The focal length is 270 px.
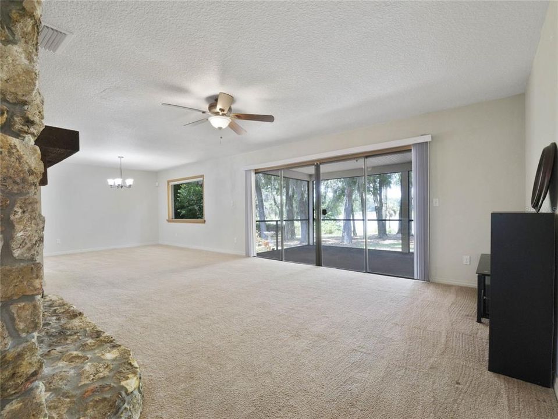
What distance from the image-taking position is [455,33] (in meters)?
2.07

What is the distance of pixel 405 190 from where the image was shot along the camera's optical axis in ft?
14.3

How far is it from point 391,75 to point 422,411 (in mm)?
2783

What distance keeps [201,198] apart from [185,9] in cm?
650

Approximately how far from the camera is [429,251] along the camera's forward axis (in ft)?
12.5

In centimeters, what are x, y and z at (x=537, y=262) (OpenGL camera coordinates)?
(157, -32, -162)

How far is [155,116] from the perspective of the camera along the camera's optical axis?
373cm

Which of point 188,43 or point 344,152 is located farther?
point 344,152

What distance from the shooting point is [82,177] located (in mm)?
7145

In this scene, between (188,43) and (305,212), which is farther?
(305,212)

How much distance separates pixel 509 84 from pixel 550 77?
131cm

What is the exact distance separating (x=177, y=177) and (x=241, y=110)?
17.0 feet

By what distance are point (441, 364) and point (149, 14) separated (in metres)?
3.11

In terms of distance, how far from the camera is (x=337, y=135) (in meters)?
4.75

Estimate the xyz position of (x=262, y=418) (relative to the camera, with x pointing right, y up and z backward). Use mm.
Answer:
(-84, -1073, -1367)

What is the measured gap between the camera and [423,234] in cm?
381

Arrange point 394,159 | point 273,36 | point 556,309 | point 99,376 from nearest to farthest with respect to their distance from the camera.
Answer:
point 99,376
point 556,309
point 273,36
point 394,159

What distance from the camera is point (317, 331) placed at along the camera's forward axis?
2301 millimetres

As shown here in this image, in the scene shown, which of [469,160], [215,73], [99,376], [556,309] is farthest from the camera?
[469,160]

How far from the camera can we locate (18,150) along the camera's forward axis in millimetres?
760

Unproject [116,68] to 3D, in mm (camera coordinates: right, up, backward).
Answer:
(-1508, 1306, -2467)

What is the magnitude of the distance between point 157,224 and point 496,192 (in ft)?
28.7

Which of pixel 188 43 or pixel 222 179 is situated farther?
pixel 222 179
